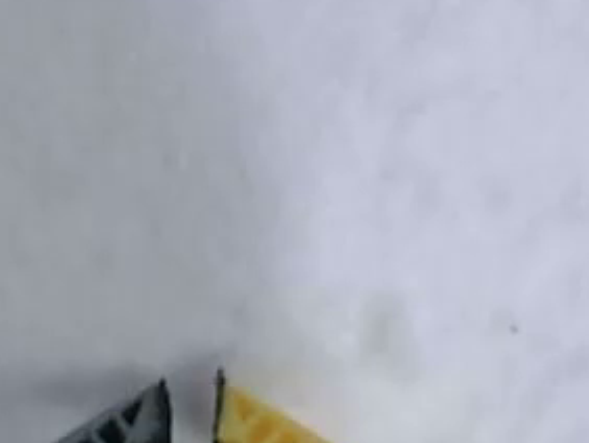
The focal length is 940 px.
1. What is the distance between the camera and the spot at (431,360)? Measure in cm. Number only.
13.0
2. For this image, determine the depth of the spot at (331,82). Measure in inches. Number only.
4.8
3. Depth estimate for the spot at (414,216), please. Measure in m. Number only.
0.126
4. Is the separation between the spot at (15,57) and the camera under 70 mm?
nope
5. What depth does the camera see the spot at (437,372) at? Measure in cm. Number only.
13.0
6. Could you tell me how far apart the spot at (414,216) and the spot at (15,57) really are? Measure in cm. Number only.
5.6
